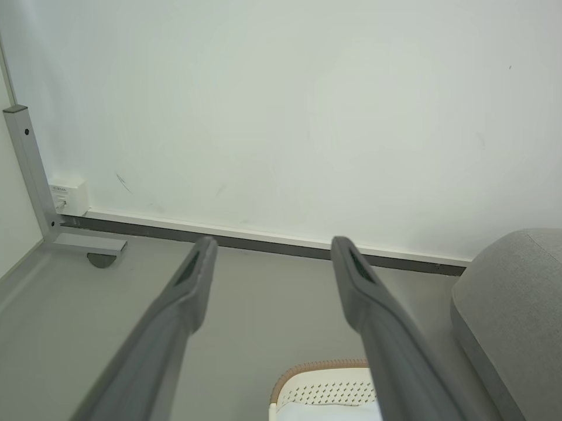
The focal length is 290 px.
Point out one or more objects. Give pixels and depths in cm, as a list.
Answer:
- basket [319,386]: 46.4 cm

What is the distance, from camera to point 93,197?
77.3cm

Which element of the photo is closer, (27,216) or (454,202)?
(27,216)

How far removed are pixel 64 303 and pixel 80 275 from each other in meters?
0.088

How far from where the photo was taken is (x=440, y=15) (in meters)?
0.593

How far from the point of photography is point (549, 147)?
73.8 centimetres

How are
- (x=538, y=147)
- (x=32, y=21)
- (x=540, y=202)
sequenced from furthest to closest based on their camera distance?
(x=540, y=202) → (x=538, y=147) → (x=32, y=21)

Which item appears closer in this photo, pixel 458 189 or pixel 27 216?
pixel 27 216

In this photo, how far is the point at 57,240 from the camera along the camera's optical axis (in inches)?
25.91

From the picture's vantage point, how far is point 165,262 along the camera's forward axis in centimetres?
76.8

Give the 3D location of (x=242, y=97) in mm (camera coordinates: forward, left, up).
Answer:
(659, 87, 258)

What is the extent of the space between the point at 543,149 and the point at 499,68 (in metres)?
0.265

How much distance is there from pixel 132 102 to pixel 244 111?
0.262m

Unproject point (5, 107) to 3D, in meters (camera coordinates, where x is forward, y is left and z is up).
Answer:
(0.497, 0.514, 0.194)

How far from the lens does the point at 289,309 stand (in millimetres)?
712

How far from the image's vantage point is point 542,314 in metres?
0.478

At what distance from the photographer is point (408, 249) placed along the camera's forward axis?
89.8 centimetres

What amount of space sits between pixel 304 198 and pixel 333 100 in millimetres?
259
